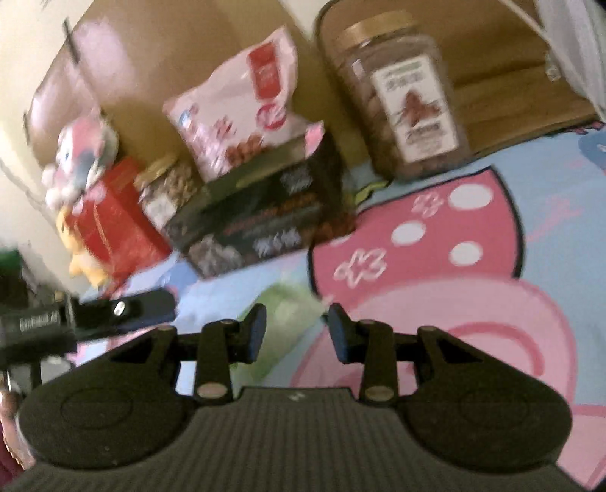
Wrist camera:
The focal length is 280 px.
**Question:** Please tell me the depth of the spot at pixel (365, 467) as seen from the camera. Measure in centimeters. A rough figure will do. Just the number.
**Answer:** 3

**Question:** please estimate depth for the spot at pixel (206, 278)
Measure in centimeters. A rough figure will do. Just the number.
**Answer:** 33

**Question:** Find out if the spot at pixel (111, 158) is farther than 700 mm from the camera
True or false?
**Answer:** false

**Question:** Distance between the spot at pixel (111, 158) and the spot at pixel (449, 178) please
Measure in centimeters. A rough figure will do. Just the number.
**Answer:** 55

